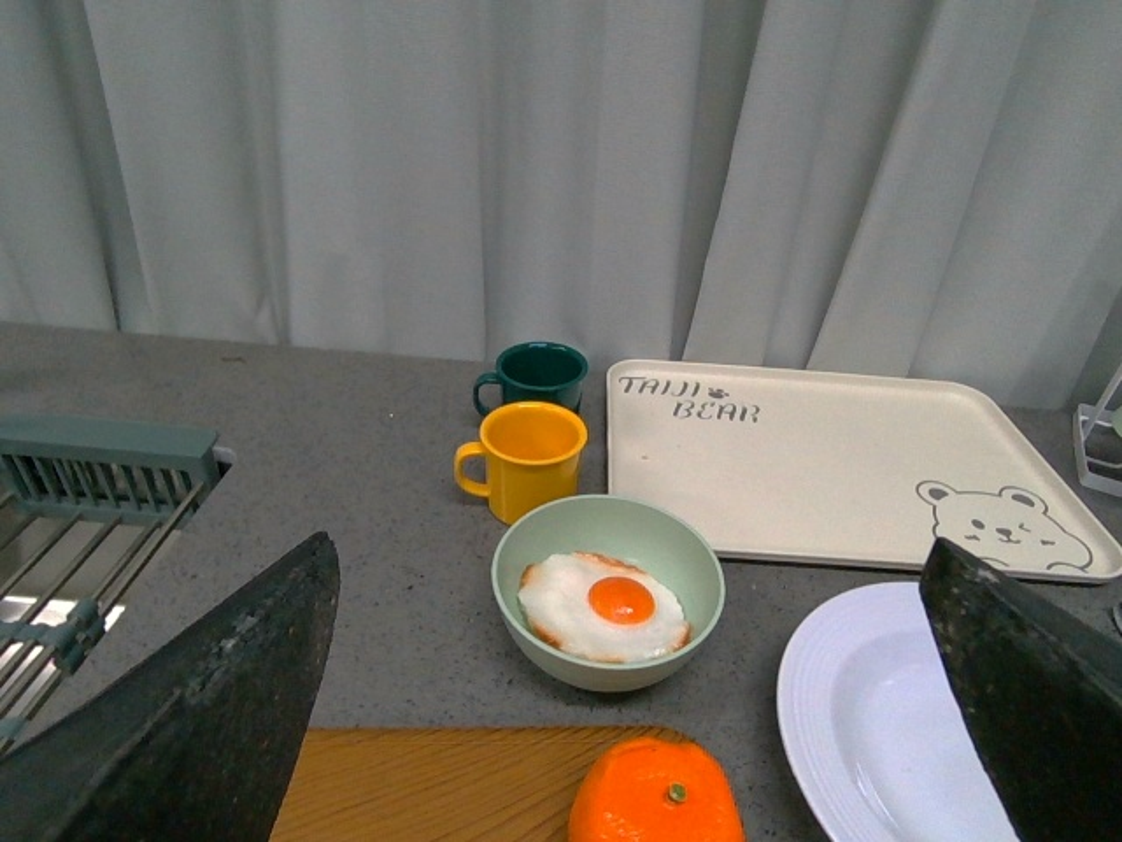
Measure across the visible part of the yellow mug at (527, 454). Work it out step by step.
Physical size ≈ 10.3 cm
Endpoints: (459, 487), (584, 428)
Apparent size = √((584 - 459)² + (487 - 428)²) = 138 px
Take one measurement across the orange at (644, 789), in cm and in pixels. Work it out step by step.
Physical size ≈ 6.3 cm
Endpoints: (579, 789), (730, 789)
Apparent size = 730 - 579 = 151 px
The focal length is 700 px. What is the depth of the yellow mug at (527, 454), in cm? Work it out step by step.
Depth = focal length · physical size / apparent size = 700 · 10.3 / 138 = 52.2 cm
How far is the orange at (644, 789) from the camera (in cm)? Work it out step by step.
Depth = focal length · physical size / apparent size = 700 · 6.3 / 151 = 29.2 cm
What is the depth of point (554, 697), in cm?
40.1
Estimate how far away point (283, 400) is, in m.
0.665
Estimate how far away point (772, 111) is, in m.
0.570
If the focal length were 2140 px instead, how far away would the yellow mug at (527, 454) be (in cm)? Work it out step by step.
Depth = focal length · physical size / apparent size = 2140 · 10.3 / 138 = 159.7 cm
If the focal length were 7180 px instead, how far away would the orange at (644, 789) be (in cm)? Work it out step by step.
Depth = focal length · physical size / apparent size = 7180 · 6.3 / 151 = 299.6 cm
